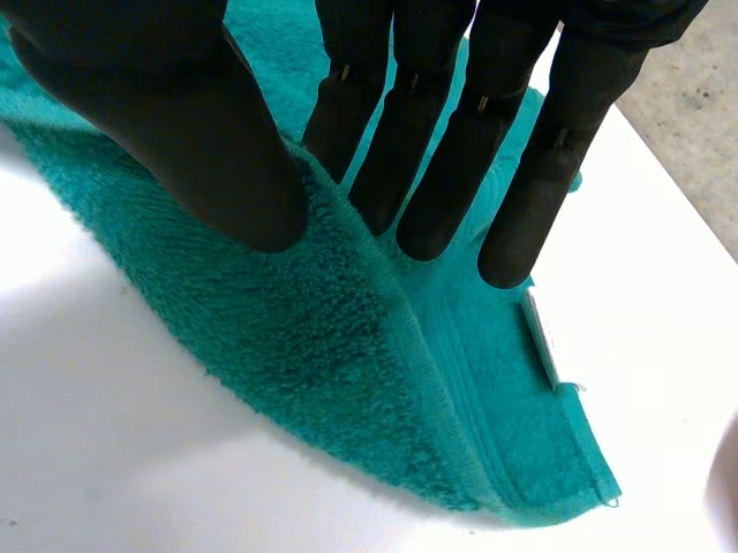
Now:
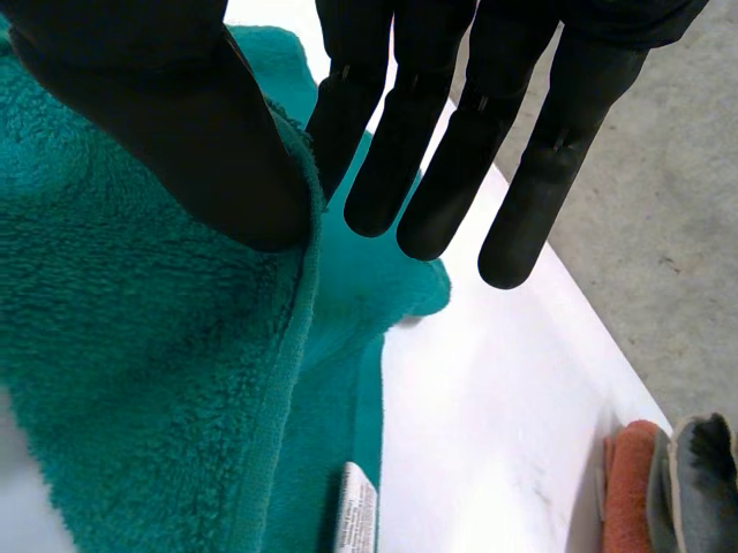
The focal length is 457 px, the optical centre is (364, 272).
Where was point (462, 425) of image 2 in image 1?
[587, 319]
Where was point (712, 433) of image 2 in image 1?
out of view
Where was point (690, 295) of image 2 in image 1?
out of view
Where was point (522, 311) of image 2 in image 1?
[660, 251]
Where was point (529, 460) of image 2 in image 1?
[665, 378]
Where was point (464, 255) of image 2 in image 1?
[593, 183]
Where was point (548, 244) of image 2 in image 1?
[693, 210]
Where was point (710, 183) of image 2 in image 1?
out of view
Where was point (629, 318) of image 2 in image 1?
out of view
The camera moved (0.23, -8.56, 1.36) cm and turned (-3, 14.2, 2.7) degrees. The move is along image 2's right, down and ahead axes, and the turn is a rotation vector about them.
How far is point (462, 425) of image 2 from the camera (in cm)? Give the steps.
Same point in image 1: (587, 319)
Lens distortion: small
Without the rotation = (587, 319) rotated by (3, -14.2, -2.7) degrees = (460, 285)
Parallax in y = 285 - 425 = -140 px
Pixels from centre = 285 - 272 = 13 px
Depth = (focal length * move down - pixels from centre * move ahead) / parallax = (457 * (-8.56) - 13 * 1.36) / (-140) = (-3911.92 - 17.68) / (-140) = -3929.6 / (-140) = 28.1 cm
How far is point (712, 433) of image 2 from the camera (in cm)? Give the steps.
Same point in image 1: out of view, so can't triangulate
Depth by eye ≈ 31.8 cm
